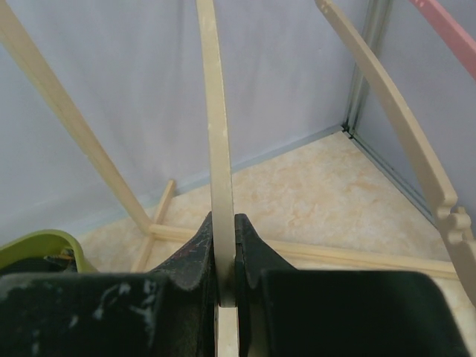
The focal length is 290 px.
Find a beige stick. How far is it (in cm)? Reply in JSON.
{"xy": [15, 39], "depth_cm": 28.2}
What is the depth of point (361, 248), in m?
0.548
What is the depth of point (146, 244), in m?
0.581
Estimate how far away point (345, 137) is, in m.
0.727
